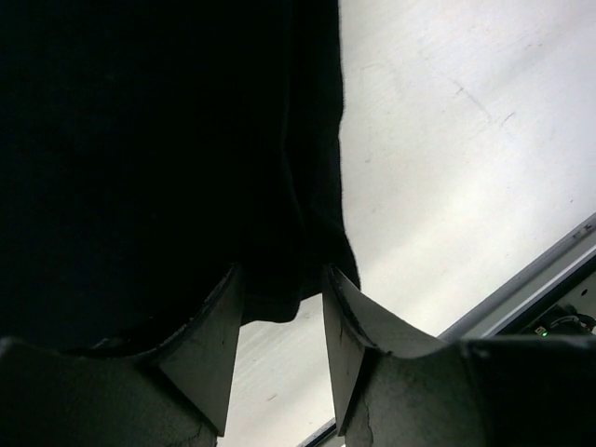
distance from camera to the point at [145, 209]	132 millimeters
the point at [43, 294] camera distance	132 millimeters
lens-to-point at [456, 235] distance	205 millimeters
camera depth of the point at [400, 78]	149 millimeters
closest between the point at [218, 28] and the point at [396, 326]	the point at [396, 326]
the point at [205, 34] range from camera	114 millimeters
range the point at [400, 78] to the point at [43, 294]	161 millimeters
